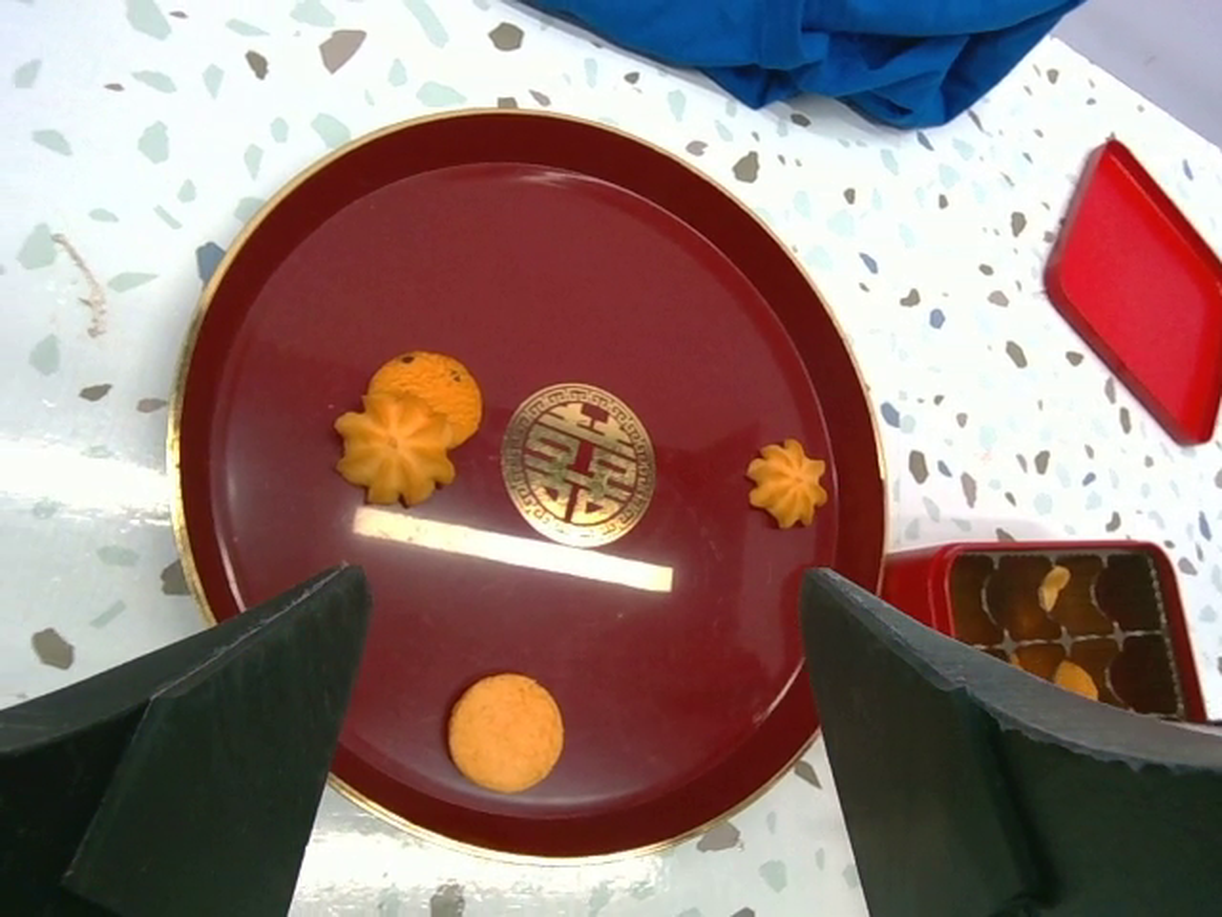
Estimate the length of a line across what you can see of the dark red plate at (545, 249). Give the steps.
True size ≈ 29.3 cm
Edges: (304, 176), (764, 783)
Apparent size = √((764 - 304)² + (783 - 176)²) = 762 px
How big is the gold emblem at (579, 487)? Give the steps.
True size ≈ 7.0 cm
Edges: (579, 384), (579, 545)
Apparent size = 545 - 384 = 161 px
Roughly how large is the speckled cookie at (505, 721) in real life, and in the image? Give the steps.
True size ≈ 4.1 cm
Edges: (505, 675), (505, 791)
Apparent size = 791 - 675 = 116 px
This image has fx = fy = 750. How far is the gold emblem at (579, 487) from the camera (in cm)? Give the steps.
Depth = focal length · true size / apparent size = 750 · 7.0 / 161 = 32.6 cm
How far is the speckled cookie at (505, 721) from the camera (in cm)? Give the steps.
Depth = focal length · true size / apparent size = 750 · 4.1 / 116 = 26.5 cm
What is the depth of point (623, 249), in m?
0.351
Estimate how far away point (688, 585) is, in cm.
32.7
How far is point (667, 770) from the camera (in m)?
0.304
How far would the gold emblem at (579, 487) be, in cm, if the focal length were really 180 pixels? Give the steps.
Depth = focal length · true size / apparent size = 180 · 7.0 / 161 = 7.8 cm
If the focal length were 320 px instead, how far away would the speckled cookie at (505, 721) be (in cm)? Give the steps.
Depth = focal length · true size / apparent size = 320 · 4.1 / 116 = 11.3 cm
